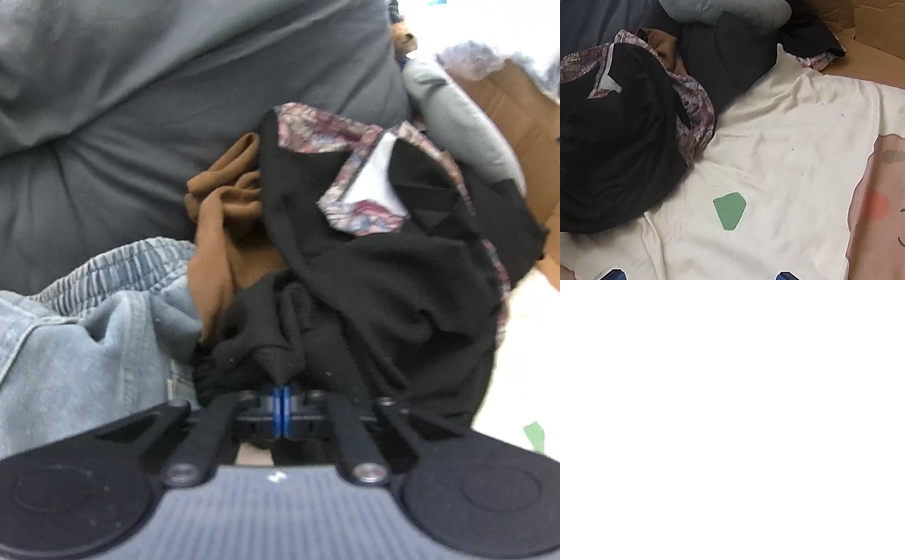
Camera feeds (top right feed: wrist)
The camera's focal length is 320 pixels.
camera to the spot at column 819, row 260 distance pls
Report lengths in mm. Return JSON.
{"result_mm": 301}
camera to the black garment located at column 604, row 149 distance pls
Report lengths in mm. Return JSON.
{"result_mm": 424}
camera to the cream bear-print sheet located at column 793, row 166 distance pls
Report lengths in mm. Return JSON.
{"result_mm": 403}
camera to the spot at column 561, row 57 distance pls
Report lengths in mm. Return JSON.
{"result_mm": 574}
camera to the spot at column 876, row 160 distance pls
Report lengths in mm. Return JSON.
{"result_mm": 369}
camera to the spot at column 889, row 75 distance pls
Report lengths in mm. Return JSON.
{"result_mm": 524}
